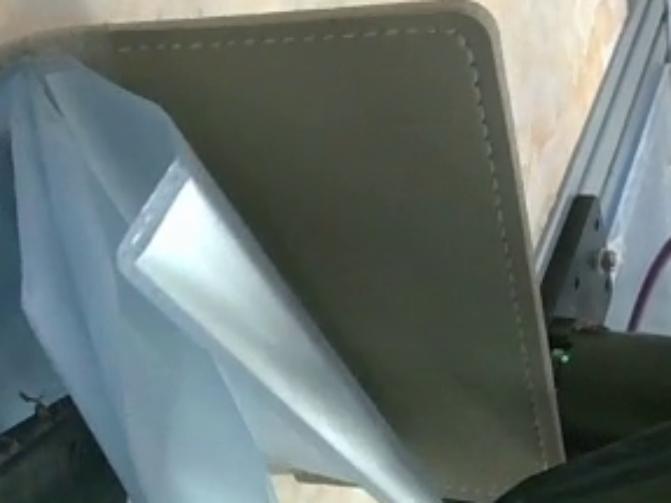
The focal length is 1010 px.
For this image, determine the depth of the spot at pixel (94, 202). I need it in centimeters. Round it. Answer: approximately 13 cm
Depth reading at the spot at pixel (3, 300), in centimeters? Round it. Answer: approximately 14 cm
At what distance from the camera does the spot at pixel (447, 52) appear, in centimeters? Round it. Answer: approximately 13 cm
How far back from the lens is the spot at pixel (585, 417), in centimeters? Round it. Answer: approximately 39 cm
